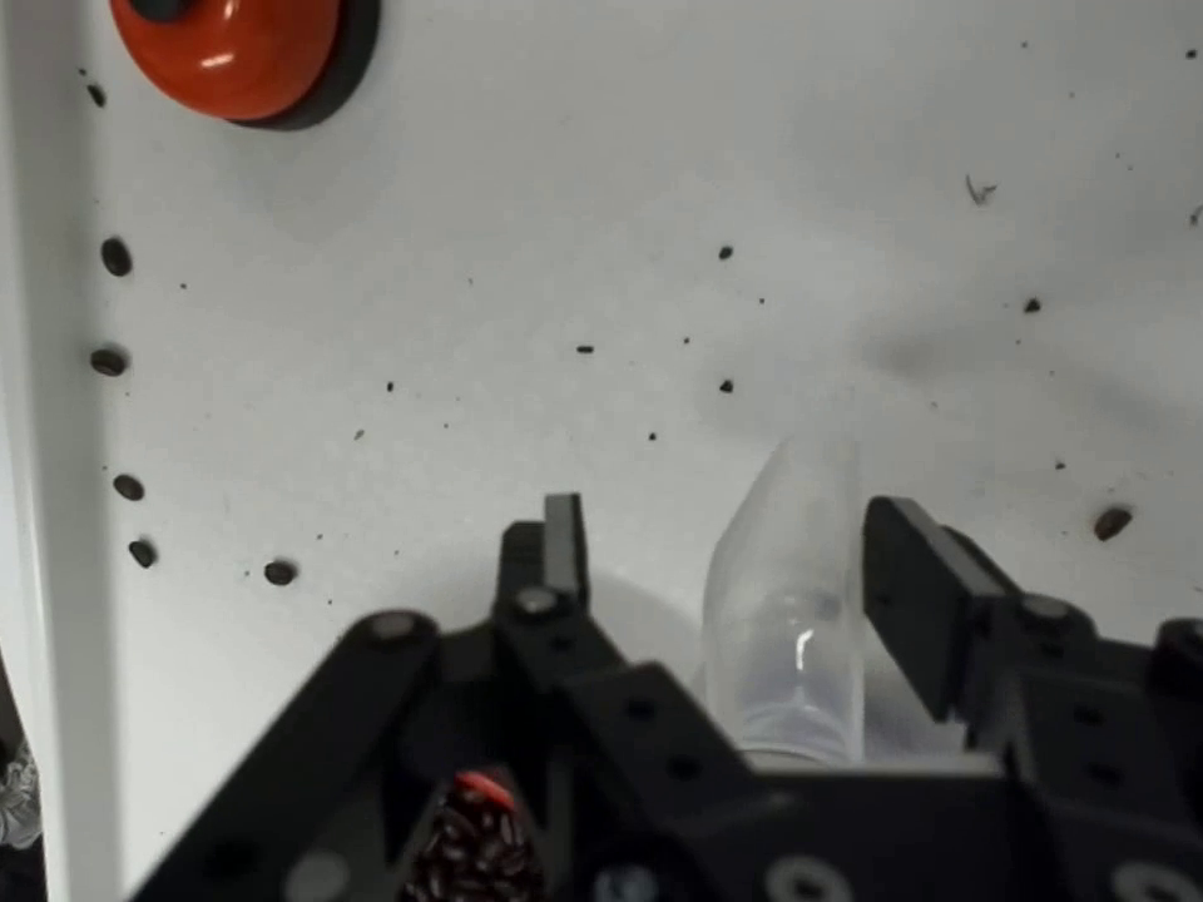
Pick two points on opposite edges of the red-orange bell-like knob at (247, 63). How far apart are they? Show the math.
Physical size ≈ 5.9 cm
Endpoints: (137, 63), (367, 63)
Size in the image = 367 − 137 = 230 px
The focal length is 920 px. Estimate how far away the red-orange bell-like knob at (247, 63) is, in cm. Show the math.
Depth = focal length × physical size / size in the image = 920 × 5.9 / 230 = 23.6 cm
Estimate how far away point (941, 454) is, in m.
0.227
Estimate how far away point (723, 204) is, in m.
0.230
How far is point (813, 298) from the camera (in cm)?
22.8
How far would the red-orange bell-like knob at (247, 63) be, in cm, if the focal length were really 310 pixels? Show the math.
Depth = focal length × physical size / size in the image = 310 × 5.9 / 230 = 8.0 cm
